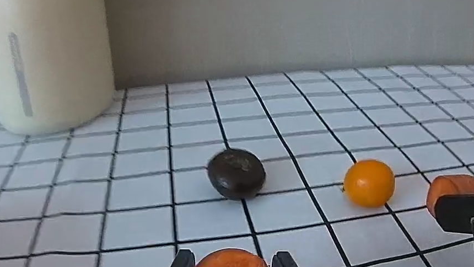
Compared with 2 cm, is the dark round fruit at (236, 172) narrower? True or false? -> False.
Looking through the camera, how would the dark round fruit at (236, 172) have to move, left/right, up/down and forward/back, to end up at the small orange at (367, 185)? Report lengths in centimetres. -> Right by 8.4 cm, then down by 0.8 cm, then back by 1.6 cm.
